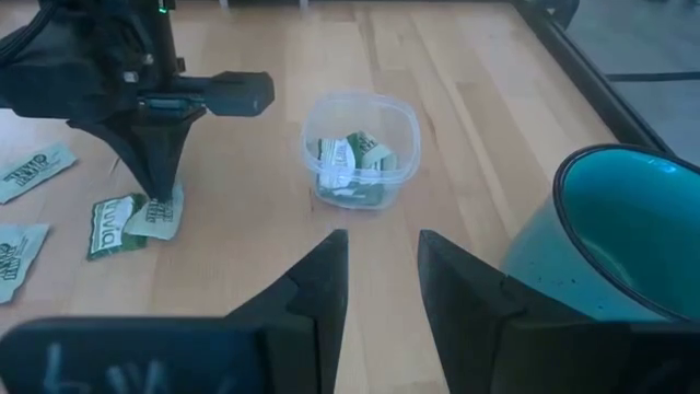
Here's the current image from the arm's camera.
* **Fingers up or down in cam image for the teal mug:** down
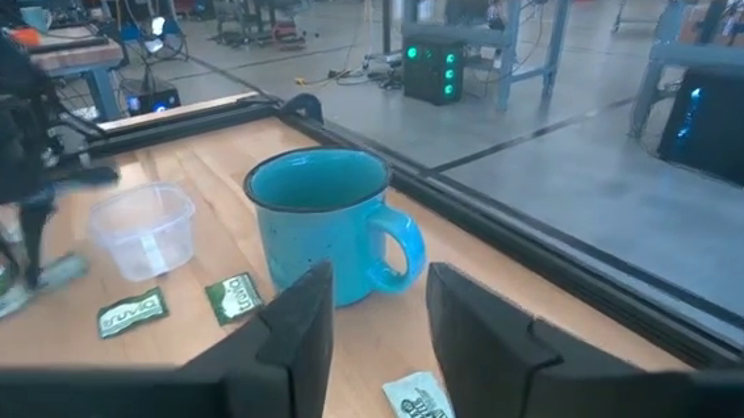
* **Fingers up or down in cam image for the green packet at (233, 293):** down
